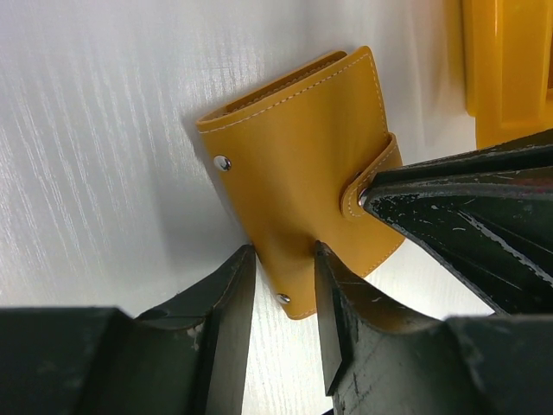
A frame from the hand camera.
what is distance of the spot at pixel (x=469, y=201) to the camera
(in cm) I'd say 11.4 cm.
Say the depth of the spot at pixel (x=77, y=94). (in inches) Looks like 4.1 in.
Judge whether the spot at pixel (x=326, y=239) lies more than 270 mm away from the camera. No.
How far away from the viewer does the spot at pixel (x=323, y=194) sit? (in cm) 14.3 cm or so.
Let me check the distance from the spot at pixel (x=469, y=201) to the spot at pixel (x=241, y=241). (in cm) They're about 9.0 cm apart.
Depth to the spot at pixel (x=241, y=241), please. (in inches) That's 5.9 in.
